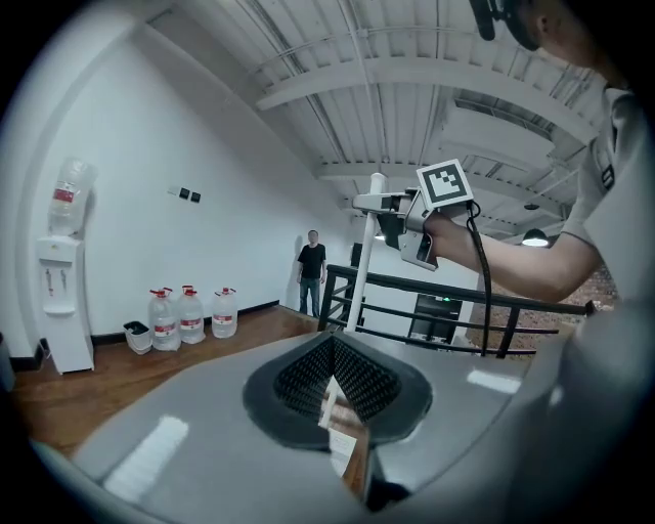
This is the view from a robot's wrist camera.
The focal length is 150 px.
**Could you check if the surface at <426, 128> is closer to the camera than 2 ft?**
Nope

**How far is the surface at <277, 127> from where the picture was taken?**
5.8 ft

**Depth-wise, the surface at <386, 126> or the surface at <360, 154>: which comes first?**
The surface at <386, 126>

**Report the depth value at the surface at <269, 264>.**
7.9 ft

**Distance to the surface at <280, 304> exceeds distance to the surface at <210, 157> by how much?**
5.5 ft

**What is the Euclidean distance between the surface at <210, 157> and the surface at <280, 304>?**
8.4 ft

